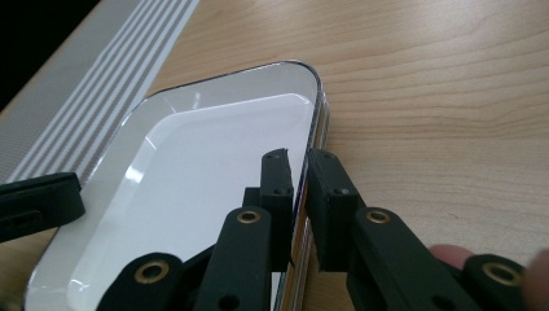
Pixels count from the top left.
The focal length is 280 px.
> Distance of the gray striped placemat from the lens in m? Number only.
0.319
